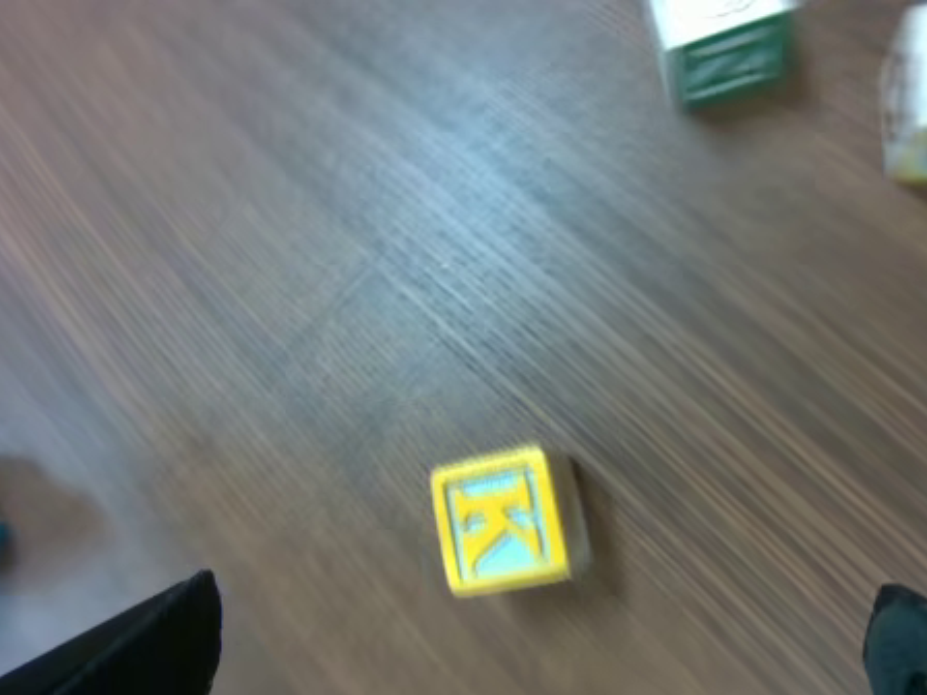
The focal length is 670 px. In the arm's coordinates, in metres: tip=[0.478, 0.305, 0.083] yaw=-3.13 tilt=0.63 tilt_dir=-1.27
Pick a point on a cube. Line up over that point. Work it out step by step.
Cube: at (501, 495)
Going straight down, the gripper lands at: (613, 552)
Gap right in the image ≈ -0.024 m
Gap up in the image ≈ 0.015 m
Image right, in the arm's axes = (cos(yaw), sin(yaw)) = (cos(-3.13), sin(-3.13)) = (-1.000, -0.012)
Image up, in the arm's axes = (-sin(yaw), cos(yaw)) = (0.012, -1.000)
Move = gap right * image right + gap up * image up = -0.024 * (-1.000, -0.012) + 0.015 * (0.012, -1.000) = (0.024, -0.015) m
Goal = tip + move = (0.478, 0.305) + (0.024, -0.015) = (0.502, 0.290) m
Length of the move = sqrt(0.024^2 + (-0.015)^2) = 0.028 m
Lined up before the move (within 0.02 m)? 0.028 >= 0.02, so no
